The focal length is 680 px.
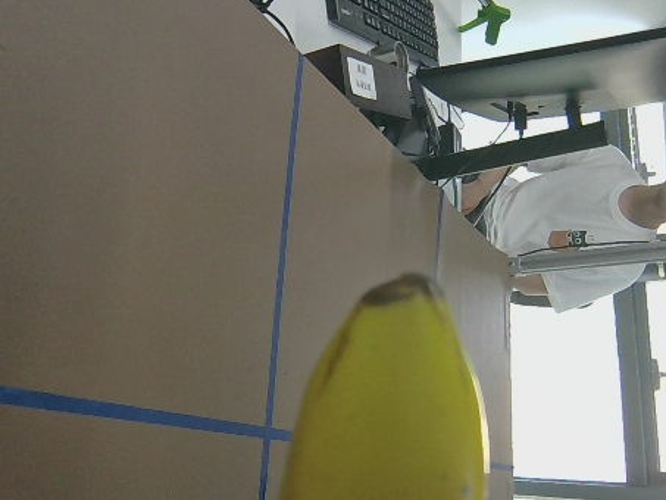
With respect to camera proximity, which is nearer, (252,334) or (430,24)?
(252,334)

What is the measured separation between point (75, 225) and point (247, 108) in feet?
0.785

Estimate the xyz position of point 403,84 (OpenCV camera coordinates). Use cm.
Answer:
(10.9, -25.7, 107.4)

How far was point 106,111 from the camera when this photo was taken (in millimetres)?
483

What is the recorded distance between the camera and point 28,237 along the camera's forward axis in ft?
1.364

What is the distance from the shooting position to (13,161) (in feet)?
1.353

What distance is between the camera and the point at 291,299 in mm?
668

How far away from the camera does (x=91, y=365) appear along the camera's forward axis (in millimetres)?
447

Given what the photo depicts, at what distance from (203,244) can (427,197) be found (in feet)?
1.704

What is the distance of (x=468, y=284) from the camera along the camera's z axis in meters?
1.138

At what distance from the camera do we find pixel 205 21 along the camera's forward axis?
594 mm

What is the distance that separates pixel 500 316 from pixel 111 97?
0.949m

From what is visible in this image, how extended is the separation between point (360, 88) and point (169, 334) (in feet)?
1.772

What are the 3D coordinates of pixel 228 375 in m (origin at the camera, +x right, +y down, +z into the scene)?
(-0.088, 0.106, 0.572)

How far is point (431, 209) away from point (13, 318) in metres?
0.718

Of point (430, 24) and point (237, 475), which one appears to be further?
point (430, 24)

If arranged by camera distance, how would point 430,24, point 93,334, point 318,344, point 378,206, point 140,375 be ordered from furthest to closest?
point 430,24 > point 378,206 > point 318,344 > point 140,375 > point 93,334

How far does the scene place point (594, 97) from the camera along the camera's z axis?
105.3cm

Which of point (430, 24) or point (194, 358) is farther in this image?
point (430, 24)

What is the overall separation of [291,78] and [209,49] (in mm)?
134

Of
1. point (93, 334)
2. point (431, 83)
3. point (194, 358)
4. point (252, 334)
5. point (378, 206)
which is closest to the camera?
point (93, 334)

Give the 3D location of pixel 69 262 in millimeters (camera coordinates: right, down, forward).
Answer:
(-172, 8, 440)

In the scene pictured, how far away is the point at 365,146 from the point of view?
851mm
